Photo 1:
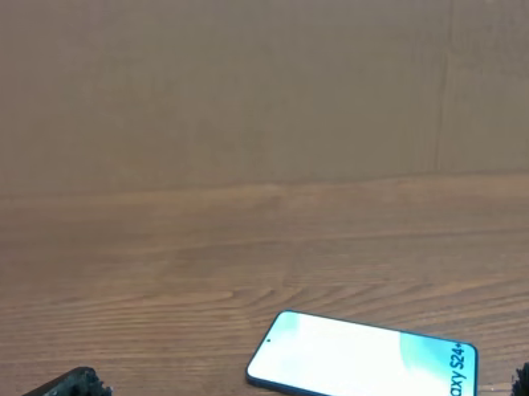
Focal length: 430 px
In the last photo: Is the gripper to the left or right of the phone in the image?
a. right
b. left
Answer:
b.
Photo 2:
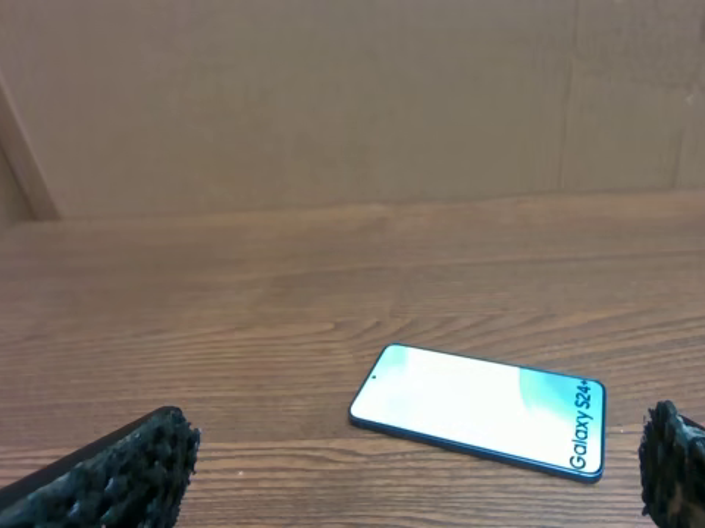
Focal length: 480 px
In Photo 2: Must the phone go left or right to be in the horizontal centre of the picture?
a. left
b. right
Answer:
a.
